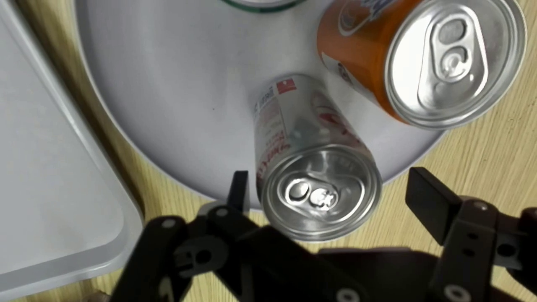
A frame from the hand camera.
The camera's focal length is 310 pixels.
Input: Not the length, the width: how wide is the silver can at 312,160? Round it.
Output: approx. 5 cm
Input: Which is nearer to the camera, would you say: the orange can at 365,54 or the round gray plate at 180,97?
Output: the orange can
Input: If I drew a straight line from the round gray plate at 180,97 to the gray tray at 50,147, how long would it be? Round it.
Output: approx. 11 cm
